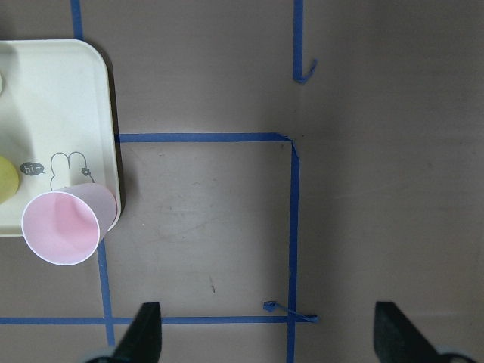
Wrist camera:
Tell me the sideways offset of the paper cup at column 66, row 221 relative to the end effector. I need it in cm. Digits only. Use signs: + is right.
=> -22.0
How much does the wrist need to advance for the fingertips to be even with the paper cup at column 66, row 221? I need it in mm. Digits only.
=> 244
